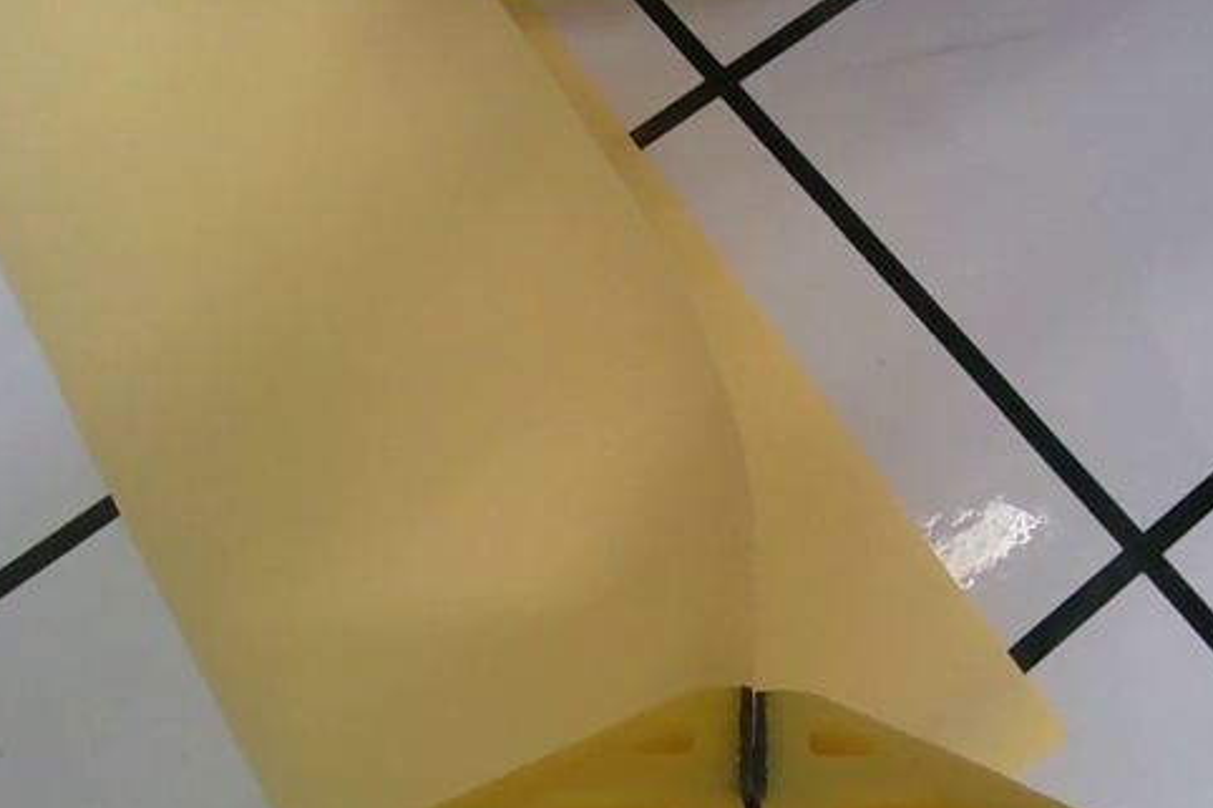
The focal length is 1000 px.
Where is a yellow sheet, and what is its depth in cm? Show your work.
Position in the image: (474, 474)
Endpoints: (151, 567), (665, 190)
Size in the image = sqrt((665 - 151)^2 + (567 - 190)^2) = 637 px
Real size: about 9.6 cm
Depth = focal length * real size / size in the image = 1000 * 9.6 / 637 = 15.1 cm
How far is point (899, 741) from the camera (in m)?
0.079
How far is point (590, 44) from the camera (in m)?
0.170
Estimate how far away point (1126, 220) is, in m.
0.159
